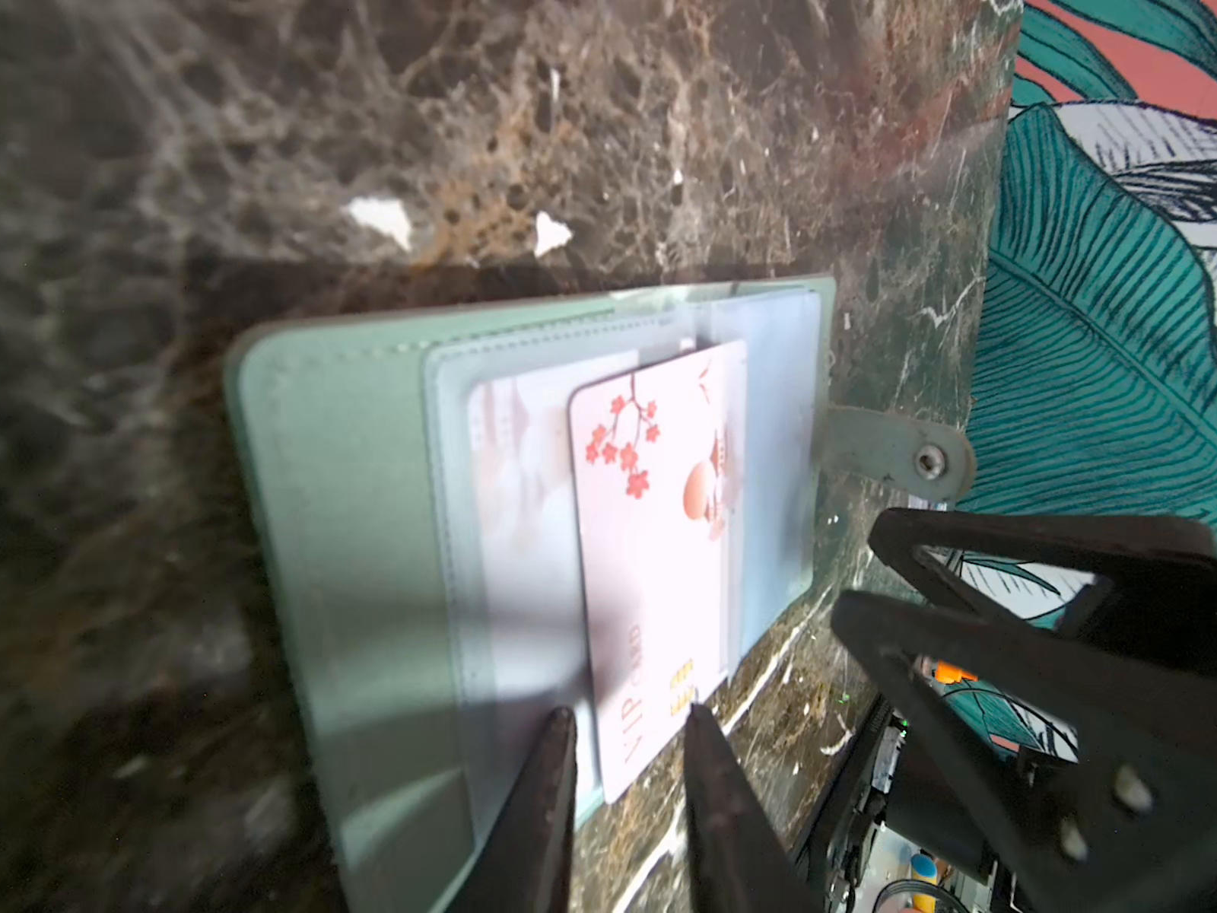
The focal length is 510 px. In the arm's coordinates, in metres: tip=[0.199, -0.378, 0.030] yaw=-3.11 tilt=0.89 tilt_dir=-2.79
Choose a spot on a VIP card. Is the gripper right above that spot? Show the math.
VIP card: pixel (652, 554)
Spot straight below the gripper: (584, 713)
Gap right in the picture ≈ 0.020 m
Gap up in the picture ≈ 0.024 m
Picture right, in the arm's axes = (cos(yaw), sin(yaw)) = (cos(-3.11), sin(-3.11)) = (-1.000, -0.032)
Picture up, in the arm's axes = (-sin(yaw), cos(yaw)) = (0.032, -1.000)
Move = gap right · picture right + gap up · picture up = 0.020 · (-1.000, -0.032) + 0.024 · (0.032, -1.000) = (-0.019, -0.025) m
Goal = tip + move = (0.199, -0.378) + (-0.019, -0.025) = (0.180, -0.403) m
Length of the move = √((-0.019)² + (-0.025)²) = 0.031 m
Lined up (within 0.02 m)? 0.031 ≥ 0.02, so no
